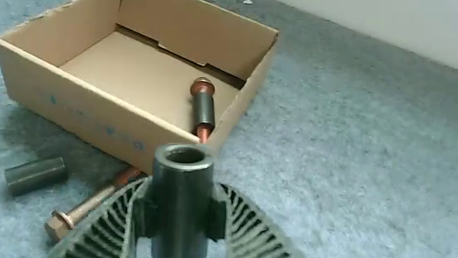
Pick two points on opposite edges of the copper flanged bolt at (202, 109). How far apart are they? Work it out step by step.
True span ≈ 1.6 cm
Endpoints: (193, 109), (214, 109)
Apparent span = 214 − 193 = 21 px
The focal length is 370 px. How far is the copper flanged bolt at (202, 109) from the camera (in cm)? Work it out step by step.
Depth = focal length × true span / apparent span = 370 × 1.6 / 21 = 28.2 cm
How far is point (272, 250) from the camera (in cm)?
9.0
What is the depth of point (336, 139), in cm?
30.8
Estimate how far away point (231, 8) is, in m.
0.43
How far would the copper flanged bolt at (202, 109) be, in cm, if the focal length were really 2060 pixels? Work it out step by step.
Depth = focal length × true span / apparent span = 2060 × 1.6 / 21 = 157.0 cm
